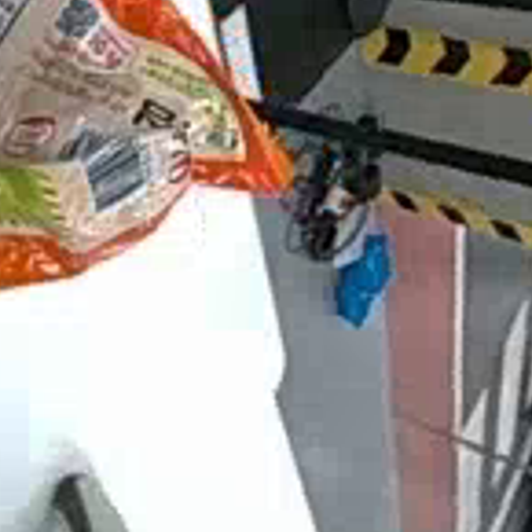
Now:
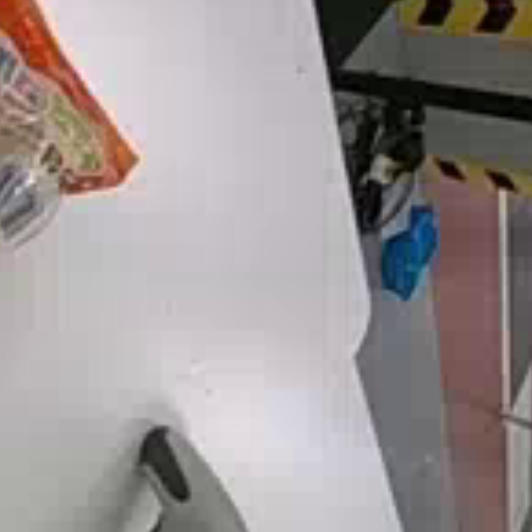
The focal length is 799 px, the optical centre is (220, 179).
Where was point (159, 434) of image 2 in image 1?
[71, 481]
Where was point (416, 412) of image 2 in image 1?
[366, 434]
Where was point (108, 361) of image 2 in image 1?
[27, 419]
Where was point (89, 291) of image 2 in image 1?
[12, 361]
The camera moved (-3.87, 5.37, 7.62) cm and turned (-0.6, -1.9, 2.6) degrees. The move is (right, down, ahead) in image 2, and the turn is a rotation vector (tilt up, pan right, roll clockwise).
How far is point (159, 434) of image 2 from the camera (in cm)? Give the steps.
In image 1: (71, 481)
Lens distortion: small
With the camera's turn undone = (71, 481) rotated by (0.6, 1.9, -2.6) degrees = (112, 476)
Disparity in x = 112 − 159 = -47 px
Pixels from centre = 112 − 220 = -108 px
Depth = (focal length × move right − pixels from centre × move ahead) ÷ disparity = (799 × (-3.87) − (-108) × 7.62) ÷ (-47) = (-3092.13 − (-822.96)) ÷ (-47) = -2269.17 ÷ (-47) = 48.3 cm
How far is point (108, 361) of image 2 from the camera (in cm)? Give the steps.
In image 1: (27, 419)
Lens distortion: small
With the camera's turn undone = (27, 419) rotated by (0.6, 1.9, -2.6) degrees = (66, 416)
Disparity in y = 416 − 361 = 55 px
Pixels from centre = 416 − 179 = 237 px
Depth = (focal length × move down − pixels from centre × move ahead) ÷ disparity = (799 × 5.37 − 237 × 7.62) ÷ 55 = (4290.63 − 1805.94) ÷ 55 = 2484.69 ÷ 55 = 45.2 cm
